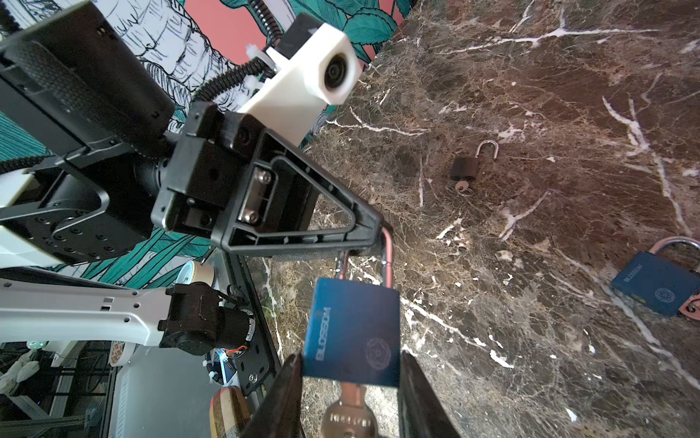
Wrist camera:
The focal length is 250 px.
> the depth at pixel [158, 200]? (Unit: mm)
Approximately 123 mm.
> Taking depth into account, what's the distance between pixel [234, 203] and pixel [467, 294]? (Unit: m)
Just about 0.264 m.
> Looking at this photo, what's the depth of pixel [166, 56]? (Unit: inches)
The camera is 17.7 in from pixel [166, 56].
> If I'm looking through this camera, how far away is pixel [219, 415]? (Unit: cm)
Roughly 36.9 cm.
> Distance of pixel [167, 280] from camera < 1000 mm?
Yes.
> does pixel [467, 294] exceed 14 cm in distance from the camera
Yes.
